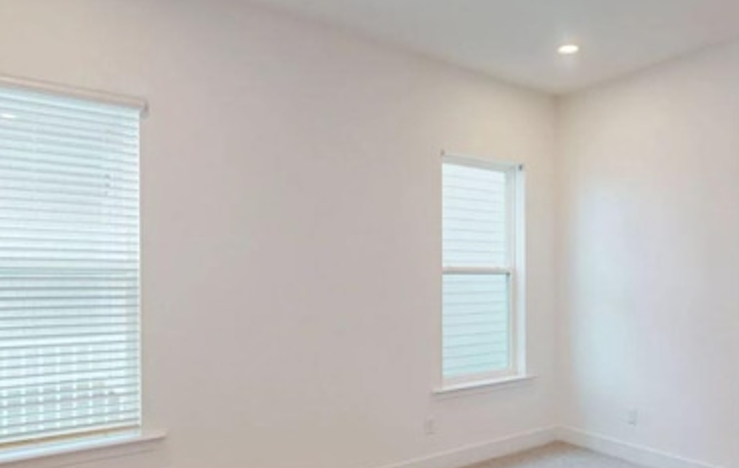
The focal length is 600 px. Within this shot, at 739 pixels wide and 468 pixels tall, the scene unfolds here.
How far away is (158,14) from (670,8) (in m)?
2.68

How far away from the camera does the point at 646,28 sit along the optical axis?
3.52 meters

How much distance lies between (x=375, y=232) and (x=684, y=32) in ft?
7.25

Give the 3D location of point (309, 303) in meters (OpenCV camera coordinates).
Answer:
(-0.34, 0.41, 3.51)

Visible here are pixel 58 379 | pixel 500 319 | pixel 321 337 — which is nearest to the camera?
pixel 58 379

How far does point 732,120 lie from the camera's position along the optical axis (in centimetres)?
360

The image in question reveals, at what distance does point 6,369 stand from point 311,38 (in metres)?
2.31

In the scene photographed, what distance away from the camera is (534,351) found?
4.56 metres

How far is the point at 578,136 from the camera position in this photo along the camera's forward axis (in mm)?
4650

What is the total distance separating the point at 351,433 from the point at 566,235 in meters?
2.35

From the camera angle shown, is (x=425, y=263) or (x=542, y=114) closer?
(x=425, y=263)

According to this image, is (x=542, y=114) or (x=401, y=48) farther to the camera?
(x=542, y=114)

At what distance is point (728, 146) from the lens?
363cm

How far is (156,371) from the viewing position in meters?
3.01

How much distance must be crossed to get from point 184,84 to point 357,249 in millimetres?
1307

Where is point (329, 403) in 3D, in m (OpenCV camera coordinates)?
(-0.23, 1.02, 3.54)

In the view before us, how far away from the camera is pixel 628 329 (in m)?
4.17

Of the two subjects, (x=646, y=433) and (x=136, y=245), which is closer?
(x=136, y=245)

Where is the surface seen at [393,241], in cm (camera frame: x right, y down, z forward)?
(17, 6, 388)

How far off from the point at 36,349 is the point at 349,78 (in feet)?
7.28

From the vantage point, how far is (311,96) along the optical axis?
3609 millimetres

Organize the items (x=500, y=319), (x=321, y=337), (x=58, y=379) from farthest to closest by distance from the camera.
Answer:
(x=500, y=319)
(x=321, y=337)
(x=58, y=379)

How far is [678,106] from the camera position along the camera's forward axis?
392 cm
